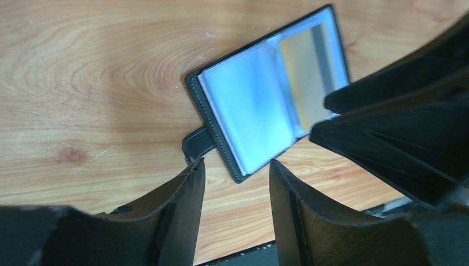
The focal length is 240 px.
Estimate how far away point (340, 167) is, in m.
0.280
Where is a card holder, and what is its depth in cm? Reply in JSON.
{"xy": [259, 90], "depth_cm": 19.8}
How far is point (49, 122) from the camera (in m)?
0.146
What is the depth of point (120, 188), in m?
0.173
